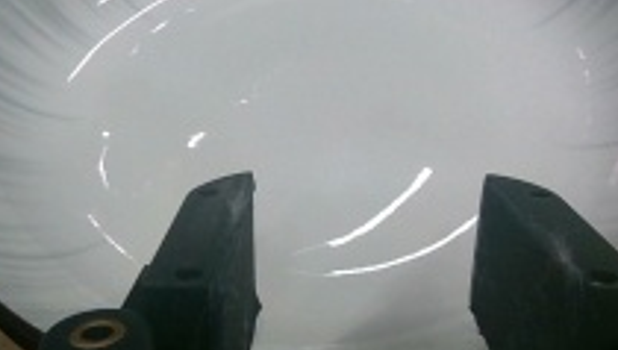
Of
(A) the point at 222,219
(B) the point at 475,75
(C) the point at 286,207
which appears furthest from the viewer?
(B) the point at 475,75

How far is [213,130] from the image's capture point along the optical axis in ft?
0.573

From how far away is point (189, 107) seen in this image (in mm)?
181

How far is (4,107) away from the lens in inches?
6.49

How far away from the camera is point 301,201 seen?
0.521ft

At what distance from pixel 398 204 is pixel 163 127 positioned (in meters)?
0.068

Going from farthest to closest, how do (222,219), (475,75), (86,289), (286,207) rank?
1. (475,75)
2. (286,207)
3. (86,289)
4. (222,219)

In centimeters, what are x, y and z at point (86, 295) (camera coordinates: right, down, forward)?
(-4.6, 2.5, 13.2)

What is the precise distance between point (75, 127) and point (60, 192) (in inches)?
0.92

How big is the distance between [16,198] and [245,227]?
3.15 inches

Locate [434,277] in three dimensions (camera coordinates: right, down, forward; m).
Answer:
(0.028, 0.023, 0.144)

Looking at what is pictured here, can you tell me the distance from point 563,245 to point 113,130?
13.0 cm

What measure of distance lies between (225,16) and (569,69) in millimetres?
102

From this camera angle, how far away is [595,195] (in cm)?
14.0

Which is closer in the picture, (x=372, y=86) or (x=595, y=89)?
(x=595, y=89)

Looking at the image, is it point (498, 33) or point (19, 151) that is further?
point (498, 33)

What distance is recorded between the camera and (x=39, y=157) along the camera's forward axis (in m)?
0.162

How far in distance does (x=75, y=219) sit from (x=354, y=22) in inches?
3.94

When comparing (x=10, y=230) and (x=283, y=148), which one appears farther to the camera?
(x=283, y=148)

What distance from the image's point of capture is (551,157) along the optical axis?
0.508 feet

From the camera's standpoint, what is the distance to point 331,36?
0.194 meters

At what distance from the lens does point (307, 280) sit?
0.474 ft

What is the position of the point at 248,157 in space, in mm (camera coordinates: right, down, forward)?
(-16, -4, 168)
